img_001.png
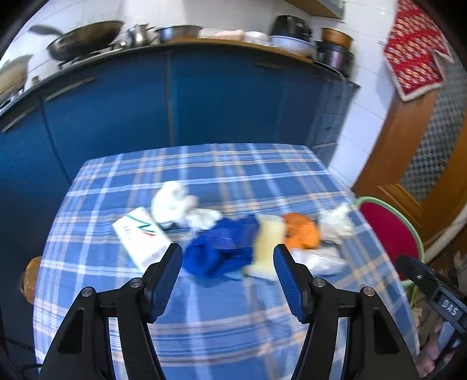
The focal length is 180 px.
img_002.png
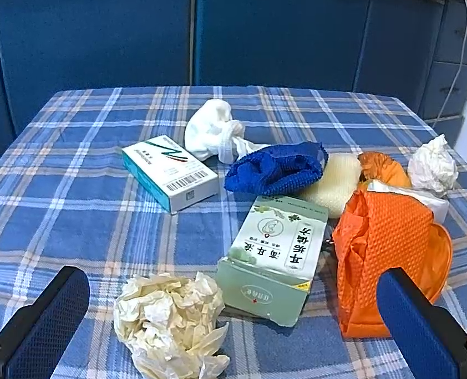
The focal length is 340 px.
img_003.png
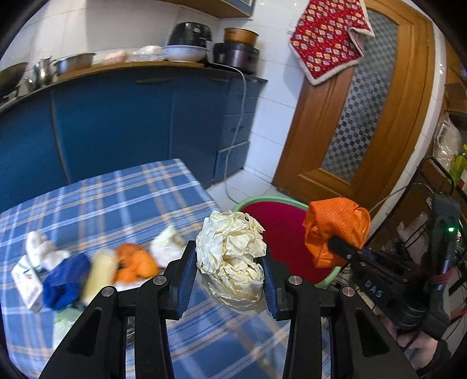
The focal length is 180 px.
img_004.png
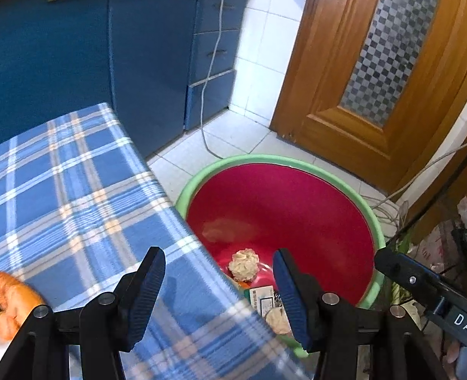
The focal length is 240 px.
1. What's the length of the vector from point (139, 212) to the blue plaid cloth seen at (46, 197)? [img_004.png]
Just about 10.7 cm.
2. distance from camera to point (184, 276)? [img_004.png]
Its depth is about 16.9 cm.
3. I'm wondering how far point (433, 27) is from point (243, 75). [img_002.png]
About 69.7 cm apart.
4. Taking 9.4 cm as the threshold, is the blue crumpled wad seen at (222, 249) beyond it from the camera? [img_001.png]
Yes
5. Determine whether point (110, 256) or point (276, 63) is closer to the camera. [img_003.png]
Point (110, 256) is nearer.
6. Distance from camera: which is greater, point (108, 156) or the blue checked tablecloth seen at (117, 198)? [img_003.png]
Point (108, 156) is farther.
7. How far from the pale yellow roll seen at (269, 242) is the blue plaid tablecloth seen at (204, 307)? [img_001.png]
Looks like 10.1 cm.
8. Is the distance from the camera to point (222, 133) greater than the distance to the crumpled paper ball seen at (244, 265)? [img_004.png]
Yes
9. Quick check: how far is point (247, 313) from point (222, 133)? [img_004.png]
Around 113.2 cm, point to point.
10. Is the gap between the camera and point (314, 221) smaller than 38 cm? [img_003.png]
Yes
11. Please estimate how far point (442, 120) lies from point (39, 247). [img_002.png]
It comes to 140.5 cm.
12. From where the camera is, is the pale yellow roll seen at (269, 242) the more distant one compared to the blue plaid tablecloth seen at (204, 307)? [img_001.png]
Yes
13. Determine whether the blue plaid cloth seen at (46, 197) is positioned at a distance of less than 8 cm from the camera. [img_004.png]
No
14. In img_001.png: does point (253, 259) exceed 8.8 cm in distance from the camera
Yes
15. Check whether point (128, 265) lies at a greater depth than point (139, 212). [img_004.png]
No
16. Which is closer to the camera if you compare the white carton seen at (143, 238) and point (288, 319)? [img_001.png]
The closer one is point (288, 319).
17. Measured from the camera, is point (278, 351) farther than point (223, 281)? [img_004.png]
No
